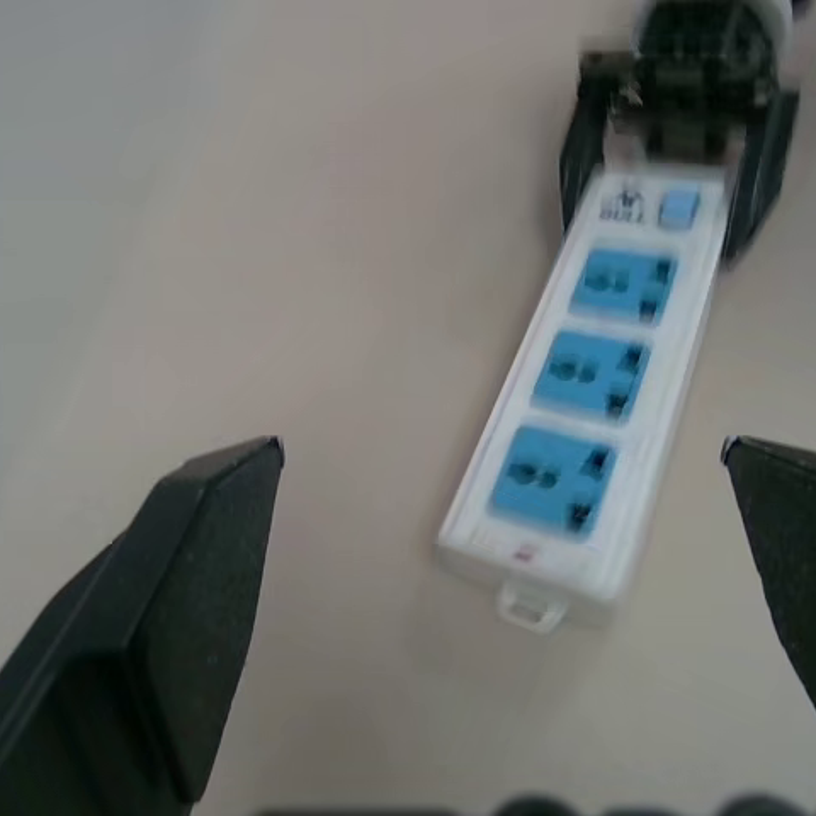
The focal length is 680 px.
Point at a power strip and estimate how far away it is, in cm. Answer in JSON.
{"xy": [546, 522], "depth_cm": 21.3}
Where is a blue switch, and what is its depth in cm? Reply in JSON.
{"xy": [679, 203], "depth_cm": 26.3}
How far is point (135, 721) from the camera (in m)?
0.063
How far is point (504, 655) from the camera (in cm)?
22.2
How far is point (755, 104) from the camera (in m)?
0.270
